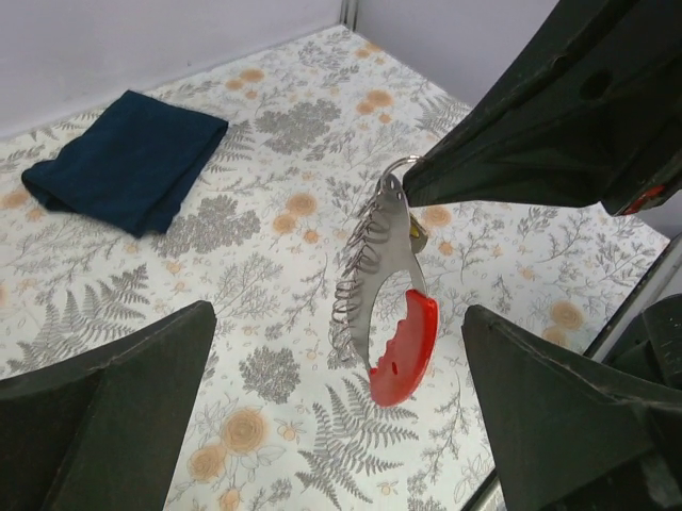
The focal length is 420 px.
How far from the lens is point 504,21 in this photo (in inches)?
25.56

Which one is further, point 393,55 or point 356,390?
point 393,55

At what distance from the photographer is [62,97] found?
1.962ft

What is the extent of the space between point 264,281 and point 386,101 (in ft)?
1.333

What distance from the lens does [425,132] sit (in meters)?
0.667

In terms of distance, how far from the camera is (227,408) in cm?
39.5

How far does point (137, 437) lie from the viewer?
3.83 inches

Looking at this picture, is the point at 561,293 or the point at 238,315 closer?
the point at 238,315

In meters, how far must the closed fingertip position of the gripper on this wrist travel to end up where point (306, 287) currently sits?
0.332

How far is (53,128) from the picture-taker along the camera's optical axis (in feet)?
1.912

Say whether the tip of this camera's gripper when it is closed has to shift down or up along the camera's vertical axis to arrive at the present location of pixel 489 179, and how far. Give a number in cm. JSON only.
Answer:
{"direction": "up", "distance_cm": 5.2}

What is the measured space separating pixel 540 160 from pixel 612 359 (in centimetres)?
40.1

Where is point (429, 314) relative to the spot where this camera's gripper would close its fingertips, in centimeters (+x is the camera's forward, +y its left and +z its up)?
(3.2, -4.2, -0.5)

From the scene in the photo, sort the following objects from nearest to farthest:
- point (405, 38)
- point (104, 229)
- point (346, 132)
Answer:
1. point (104, 229)
2. point (346, 132)
3. point (405, 38)

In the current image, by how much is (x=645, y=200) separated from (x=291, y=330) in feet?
1.150

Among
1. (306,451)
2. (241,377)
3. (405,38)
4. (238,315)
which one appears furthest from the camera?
(405,38)

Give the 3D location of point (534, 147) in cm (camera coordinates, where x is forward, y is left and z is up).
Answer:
(15.5, -7.2, 4.3)

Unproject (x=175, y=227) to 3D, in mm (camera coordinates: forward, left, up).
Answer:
(508, 207, 41)

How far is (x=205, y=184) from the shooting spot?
0.552 metres

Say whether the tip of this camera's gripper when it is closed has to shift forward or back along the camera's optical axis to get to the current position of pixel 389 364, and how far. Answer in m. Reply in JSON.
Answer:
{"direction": "forward", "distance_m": 0.069}

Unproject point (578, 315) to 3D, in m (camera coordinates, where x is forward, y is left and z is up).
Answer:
(0.497, -0.284, -0.066)

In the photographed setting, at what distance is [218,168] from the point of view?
22.51 inches

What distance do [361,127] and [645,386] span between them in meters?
0.625

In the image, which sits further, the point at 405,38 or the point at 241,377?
the point at 405,38

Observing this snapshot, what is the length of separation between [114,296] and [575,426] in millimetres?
471

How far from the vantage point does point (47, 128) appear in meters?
0.581

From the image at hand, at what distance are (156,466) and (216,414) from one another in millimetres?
306
